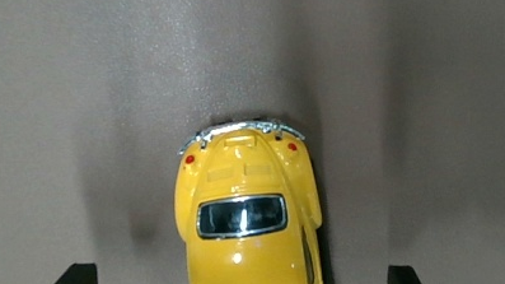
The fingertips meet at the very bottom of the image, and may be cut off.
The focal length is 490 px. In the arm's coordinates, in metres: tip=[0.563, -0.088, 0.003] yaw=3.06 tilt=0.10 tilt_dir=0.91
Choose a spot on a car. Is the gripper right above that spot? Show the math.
Car: pixel (252, 269)
Spot straight below the gripper: (243, 277)
Error right in the image ~ 0.006 m
Error up in the image ~ 0.018 m
Image right, in the arm's axes = (cos(yaw), sin(yaw)) = (cos(3.06), sin(3.06)) = (-0.997, 0.082)
Image up, in the arm's axes = (-sin(yaw), cos(yaw)) = (-0.082, -0.997)
Move = error right * image right + error up * image up = 0.006 * (-0.997, 0.082) + 0.018 * (-0.082, -0.997) = (-0.007, -0.017) m
Goal = tip + move = (0.563, -0.088) + (-0.007, -0.017) = (0.556, -0.105) m
Length of the move = sqrt((-0.007)**2 + (-0.017)**2) = 0.018 m
Lined up (within 0.02 m)? 0.018 < 0.02, so yes
